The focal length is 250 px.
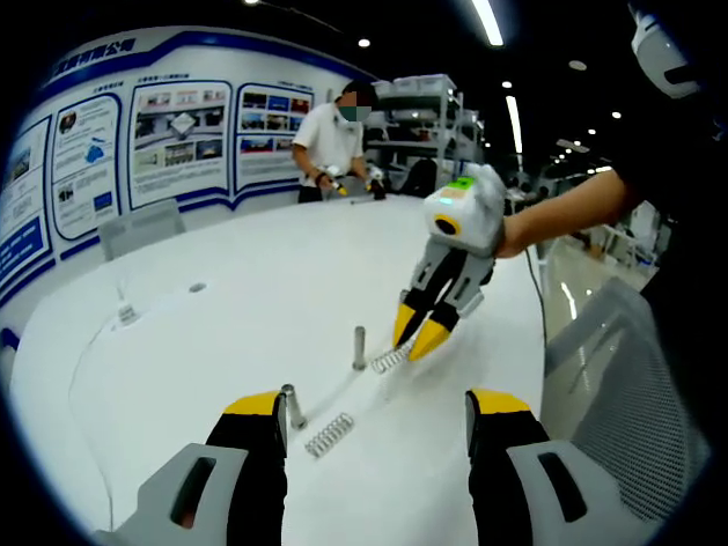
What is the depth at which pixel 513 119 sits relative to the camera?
146.58 inches

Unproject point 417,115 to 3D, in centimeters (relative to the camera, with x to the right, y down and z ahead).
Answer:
(76.1, -232.7, 300.4)

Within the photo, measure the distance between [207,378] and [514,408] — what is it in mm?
306

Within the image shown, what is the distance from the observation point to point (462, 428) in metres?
0.197

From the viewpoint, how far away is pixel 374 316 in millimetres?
376

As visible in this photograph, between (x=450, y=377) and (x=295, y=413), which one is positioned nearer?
(x=295, y=413)

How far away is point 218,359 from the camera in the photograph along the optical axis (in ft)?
0.873

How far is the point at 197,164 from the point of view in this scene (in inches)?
62.16

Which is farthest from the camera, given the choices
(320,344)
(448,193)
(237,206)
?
(237,206)

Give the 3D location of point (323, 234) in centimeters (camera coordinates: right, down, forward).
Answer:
(-12.9, -12.3, 76.5)

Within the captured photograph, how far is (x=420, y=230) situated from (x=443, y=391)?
0.695 m

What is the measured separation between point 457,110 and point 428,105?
1.095 ft

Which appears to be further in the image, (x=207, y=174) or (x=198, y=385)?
(x=207, y=174)

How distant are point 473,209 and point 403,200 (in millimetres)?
1448

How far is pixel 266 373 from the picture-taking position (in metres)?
0.258

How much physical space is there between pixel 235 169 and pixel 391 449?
7.846 ft

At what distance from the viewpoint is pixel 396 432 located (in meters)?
0.198

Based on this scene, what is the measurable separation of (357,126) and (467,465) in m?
1.690

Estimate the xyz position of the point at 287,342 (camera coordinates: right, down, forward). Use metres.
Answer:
(-0.103, 0.094, 0.310)

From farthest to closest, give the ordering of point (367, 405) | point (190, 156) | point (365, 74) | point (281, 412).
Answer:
1. point (365, 74)
2. point (190, 156)
3. point (367, 405)
4. point (281, 412)

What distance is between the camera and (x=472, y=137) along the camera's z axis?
8.933 ft

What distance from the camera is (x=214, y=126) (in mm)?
1555

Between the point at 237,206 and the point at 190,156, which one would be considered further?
the point at 237,206
